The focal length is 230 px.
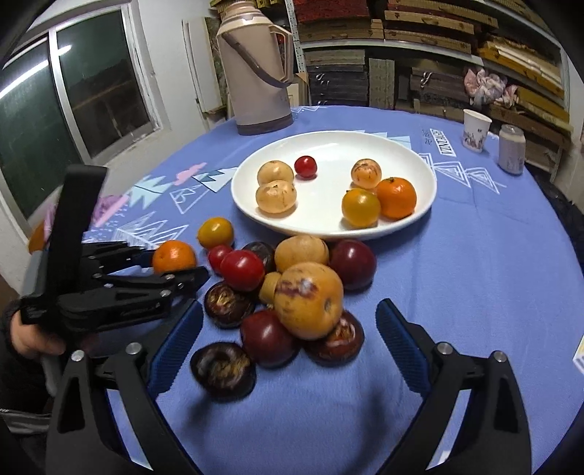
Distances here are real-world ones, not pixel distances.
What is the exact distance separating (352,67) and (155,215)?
1383 mm

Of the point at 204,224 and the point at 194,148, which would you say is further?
the point at 194,148

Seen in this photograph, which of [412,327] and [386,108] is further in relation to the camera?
[386,108]

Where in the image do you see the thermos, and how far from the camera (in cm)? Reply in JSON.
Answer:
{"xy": [256, 66], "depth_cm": 39.0}

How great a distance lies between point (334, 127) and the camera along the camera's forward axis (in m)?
0.478

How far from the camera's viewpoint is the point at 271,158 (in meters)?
0.335

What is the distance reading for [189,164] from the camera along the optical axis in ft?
1.483

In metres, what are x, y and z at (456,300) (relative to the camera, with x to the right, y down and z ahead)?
(0.144, 0.052, 0.147)

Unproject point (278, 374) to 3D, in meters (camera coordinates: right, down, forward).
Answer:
(-0.007, 0.094, 0.138)

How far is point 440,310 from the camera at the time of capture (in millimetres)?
146

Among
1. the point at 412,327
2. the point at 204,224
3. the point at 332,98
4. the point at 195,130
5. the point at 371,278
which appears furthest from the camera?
the point at 195,130

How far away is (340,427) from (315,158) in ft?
1.136

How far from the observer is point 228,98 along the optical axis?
141.5 centimetres

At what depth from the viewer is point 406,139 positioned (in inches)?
15.42

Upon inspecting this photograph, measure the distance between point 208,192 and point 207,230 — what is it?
5.86 inches

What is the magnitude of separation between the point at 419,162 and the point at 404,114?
41.7 cm

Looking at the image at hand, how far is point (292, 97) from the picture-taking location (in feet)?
4.113

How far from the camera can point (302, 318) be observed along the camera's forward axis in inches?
4.37
